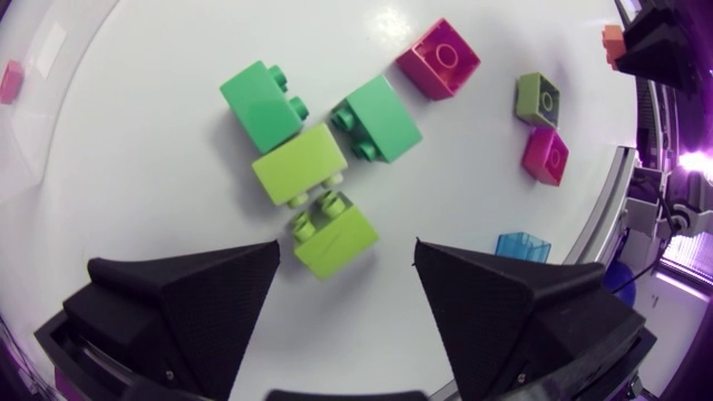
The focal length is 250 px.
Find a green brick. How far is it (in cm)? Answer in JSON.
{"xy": [370, 116], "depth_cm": 9.3}
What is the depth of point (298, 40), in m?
0.11
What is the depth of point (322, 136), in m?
0.09
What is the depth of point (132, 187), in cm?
10.3
